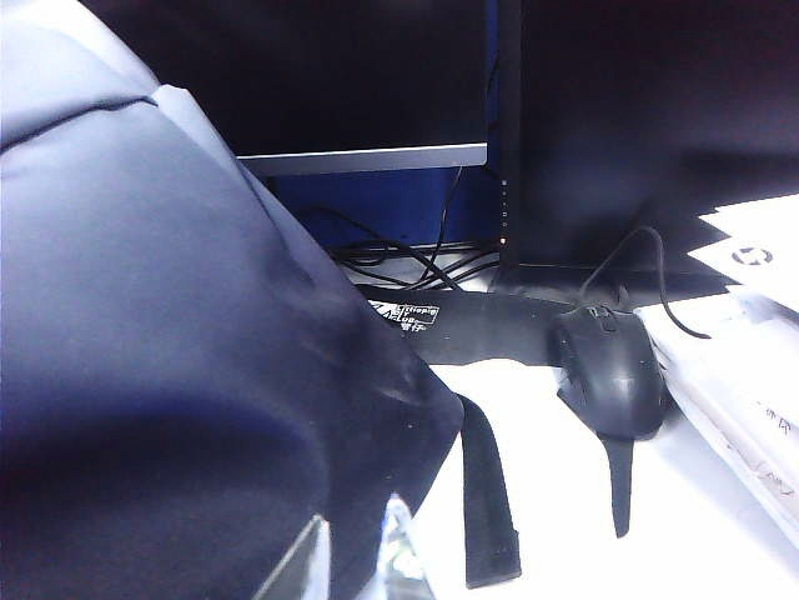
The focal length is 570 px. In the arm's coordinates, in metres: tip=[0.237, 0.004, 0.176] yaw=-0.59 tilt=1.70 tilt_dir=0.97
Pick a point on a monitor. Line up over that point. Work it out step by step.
Monitor: at (362, 75)
Spot straight below the gripper: below the picture
Gap right in the picture ≈ -0.025 m
Gap up in the picture ≈ 0.363 m
Picture right, in the arm's axes = (cos(yaw), sin(yaw)) = (cos(-0.59), sin(-0.59)) = (0.831, -0.556)
Picture up, in the arm's axes = (-sin(yaw), cos(yaw)) = (0.556, 0.831)
Move = gap right * picture right + gap up * picture up = -0.025 * (0.831, -0.556) + 0.363 * (0.556, 0.831) = (0.181, 0.316) m
New position = tip + move = (0.237, 0.004) + (0.181, 0.316) = (0.418, 0.320) m
Distance to move = sqrt(0.181^2 + 0.316^2) = 0.364 m
Lined up to begin with (within 0.02 m)? 0.364 >= 0.02, so no
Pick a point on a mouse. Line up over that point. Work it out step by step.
Mouse: at (612, 370)
Spot straight below the gripper: below the picture
Gap right in the picture ≈ 0.124 m
Gap up in the picture ≈ 0.236 m
Picture right, in the arm's axes = (cos(yaw), sin(yaw)) = (cos(-0.59), sin(-0.59)) = (0.831, -0.556)
Picture up, in the arm's axes = (-sin(yaw), cos(yaw)) = (0.556, 0.831)
Move = gap right * picture right + gap up * picture up = 0.124 * (0.831, -0.556) + 0.236 * (0.556, 0.831) = (0.234, 0.127) m
New position = tip + move = (0.237, 0.004) + (0.234, 0.127) = (0.471, 0.131) m
Distance to move = sqrt(0.234^2 + 0.127^2) = 0.266 m
Lined up to begin with (within 0.02 m)? 0.266 >= 0.02, so no
